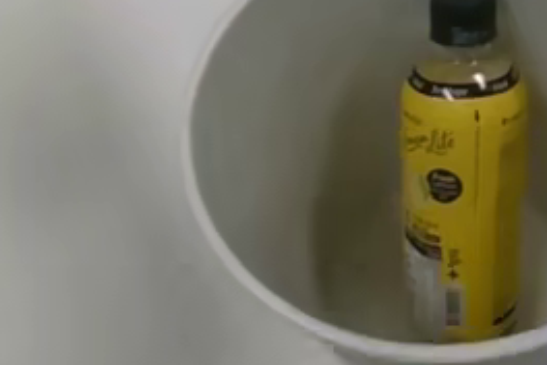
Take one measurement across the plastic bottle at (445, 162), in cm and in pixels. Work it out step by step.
Real size ≈ 6.2 cm
Edges: (400, 162), (527, 162)
Size in the image = 527 - 400 = 127 px
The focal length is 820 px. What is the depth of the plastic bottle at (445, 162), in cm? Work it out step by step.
Depth = focal length · real size / size in the image = 820 · 6.2 / 127 = 40.0 cm
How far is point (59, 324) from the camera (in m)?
0.568
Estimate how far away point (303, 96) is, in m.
0.428
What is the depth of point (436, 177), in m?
0.402
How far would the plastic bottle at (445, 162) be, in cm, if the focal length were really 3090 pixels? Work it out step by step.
Depth = focal length · real size / size in the image = 3090 · 6.2 / 127 = 150.9 cm
